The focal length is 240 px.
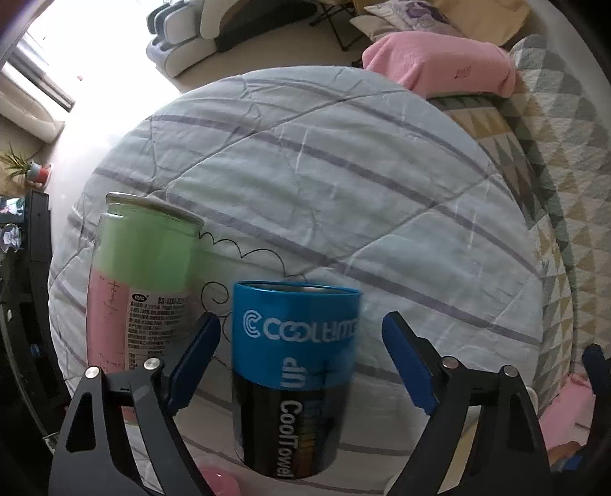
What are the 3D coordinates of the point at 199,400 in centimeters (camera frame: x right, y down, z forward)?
(-7.5, 11.1, 13.8)

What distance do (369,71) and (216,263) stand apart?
219mm

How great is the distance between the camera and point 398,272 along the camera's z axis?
0.477ft

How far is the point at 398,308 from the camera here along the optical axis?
14.4cm

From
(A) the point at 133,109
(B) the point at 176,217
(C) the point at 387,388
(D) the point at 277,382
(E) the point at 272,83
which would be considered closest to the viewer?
(D) the point at 277,382

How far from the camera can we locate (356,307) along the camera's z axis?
99 mm

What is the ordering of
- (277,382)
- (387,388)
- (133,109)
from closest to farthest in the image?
1. (277,382)
2. (387,388)
3. (133,109)

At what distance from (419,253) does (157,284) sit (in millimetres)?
159

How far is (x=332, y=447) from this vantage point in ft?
0.297

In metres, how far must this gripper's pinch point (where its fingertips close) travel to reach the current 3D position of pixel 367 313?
0.046

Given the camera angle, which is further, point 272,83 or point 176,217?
point 272,83

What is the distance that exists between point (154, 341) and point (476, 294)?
0.213 metres

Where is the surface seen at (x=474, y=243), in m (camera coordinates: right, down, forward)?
(0.135, -0.006, 0.145)

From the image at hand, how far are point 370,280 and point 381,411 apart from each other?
0.099 meters

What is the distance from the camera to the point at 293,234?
149mm

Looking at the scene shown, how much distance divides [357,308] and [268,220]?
8.1 cm

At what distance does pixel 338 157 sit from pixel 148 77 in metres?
1.766

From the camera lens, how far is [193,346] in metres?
0.086

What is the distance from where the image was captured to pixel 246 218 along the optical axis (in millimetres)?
150

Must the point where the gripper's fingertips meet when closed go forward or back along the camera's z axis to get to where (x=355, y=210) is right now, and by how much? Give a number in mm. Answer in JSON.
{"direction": "forward", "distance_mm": 19}

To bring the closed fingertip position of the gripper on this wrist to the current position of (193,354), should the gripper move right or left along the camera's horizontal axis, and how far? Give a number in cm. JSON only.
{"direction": "left", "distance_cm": 4.4}

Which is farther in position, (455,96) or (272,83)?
(455,96)

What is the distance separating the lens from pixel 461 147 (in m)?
0.155

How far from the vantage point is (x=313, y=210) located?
0.150m

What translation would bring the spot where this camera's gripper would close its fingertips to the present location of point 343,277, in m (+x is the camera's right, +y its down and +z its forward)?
(0.027, -0.019, 0.016)

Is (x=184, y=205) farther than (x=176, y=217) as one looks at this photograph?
Yes

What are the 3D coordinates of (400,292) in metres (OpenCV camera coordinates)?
(0.066, 0.027, 0.145)
